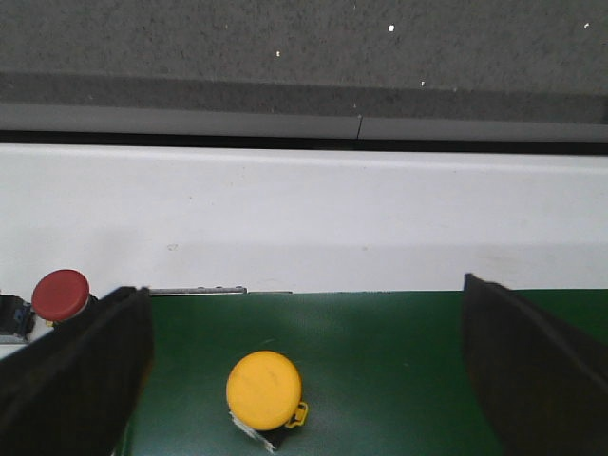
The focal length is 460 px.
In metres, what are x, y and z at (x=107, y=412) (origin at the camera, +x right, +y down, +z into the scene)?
(-0.035, 0.036, 0.083)

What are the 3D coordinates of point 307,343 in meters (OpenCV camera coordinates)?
(0.002, 0.093, 0.320)

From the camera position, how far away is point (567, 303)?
0.339 metres

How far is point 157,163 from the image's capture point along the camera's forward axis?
0.480m

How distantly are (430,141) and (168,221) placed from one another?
285 millimetres

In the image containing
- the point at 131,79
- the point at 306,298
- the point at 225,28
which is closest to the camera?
the point at 306,298

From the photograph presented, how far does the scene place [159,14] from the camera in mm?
455

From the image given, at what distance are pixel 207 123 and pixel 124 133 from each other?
0.094 m

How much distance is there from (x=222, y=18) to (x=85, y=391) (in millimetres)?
438

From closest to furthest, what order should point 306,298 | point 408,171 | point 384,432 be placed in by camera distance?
point 384,432
point 306,298
point 408,171

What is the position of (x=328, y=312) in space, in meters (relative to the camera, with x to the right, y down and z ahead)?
(0.017, 0.075, 0.332)

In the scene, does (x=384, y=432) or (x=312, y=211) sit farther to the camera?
(x=312, y=211)

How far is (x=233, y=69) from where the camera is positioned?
0.420 meters

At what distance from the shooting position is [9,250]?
1.381 feet

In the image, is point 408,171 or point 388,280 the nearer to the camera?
point 388,280

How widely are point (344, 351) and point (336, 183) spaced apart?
19.9cm

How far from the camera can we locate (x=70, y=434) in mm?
72

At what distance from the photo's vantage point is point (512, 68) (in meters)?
0.433

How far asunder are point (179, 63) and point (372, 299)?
268 mm

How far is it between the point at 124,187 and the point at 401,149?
288 mm

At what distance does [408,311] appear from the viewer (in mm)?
334

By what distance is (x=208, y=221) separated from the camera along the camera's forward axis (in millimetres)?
445

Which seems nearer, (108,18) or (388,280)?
(388,280)
